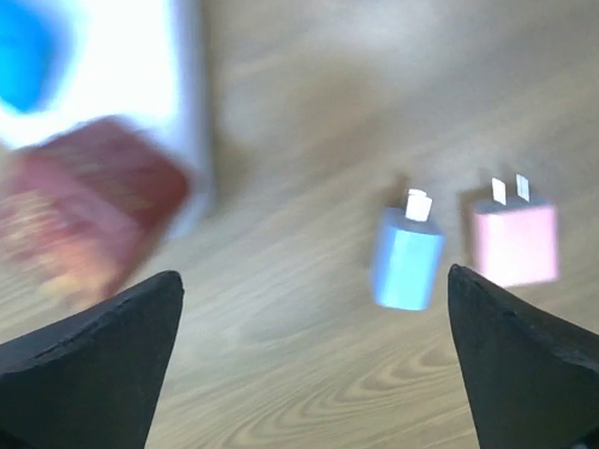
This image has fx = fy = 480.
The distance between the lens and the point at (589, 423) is 0.064 m.
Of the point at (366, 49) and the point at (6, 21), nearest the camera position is the point at (6, 21).
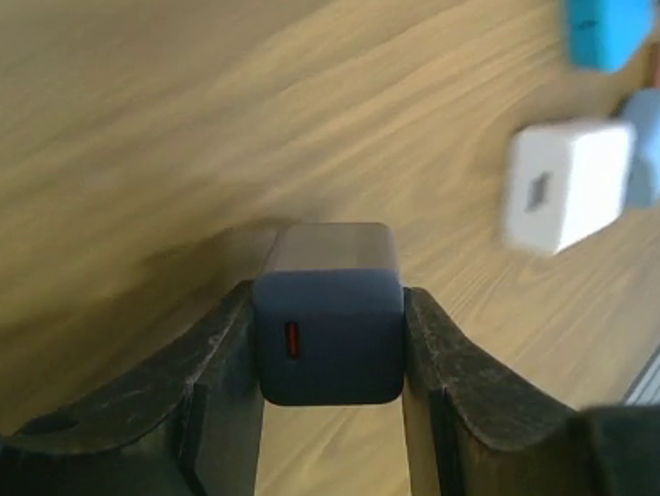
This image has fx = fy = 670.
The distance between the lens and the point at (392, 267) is 0.126 m.
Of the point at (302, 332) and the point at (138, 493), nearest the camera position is the point at (138, 493).
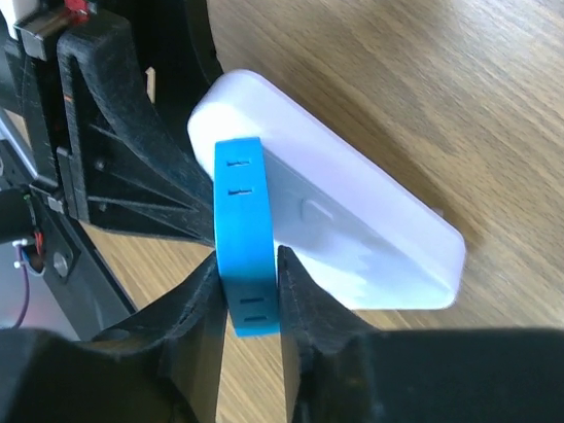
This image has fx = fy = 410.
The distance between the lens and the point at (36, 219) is 0.469 m.
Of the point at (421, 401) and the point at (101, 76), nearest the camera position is the point at (421, 401).
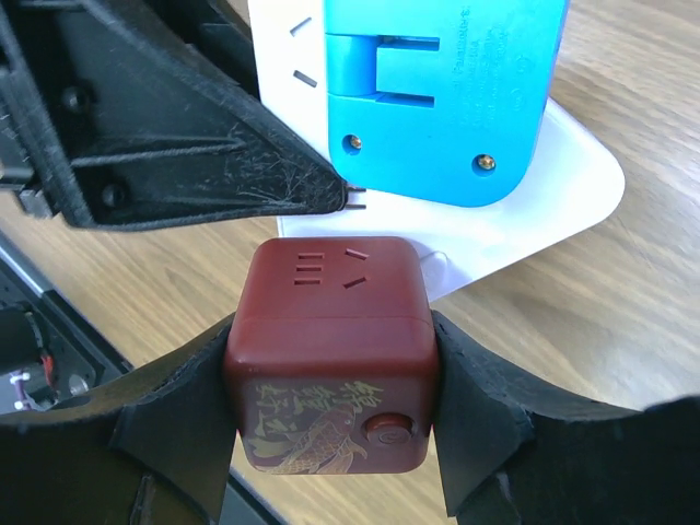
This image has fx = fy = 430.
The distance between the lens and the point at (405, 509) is 0.278 m.
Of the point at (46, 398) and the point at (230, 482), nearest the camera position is the point at (230, 482).
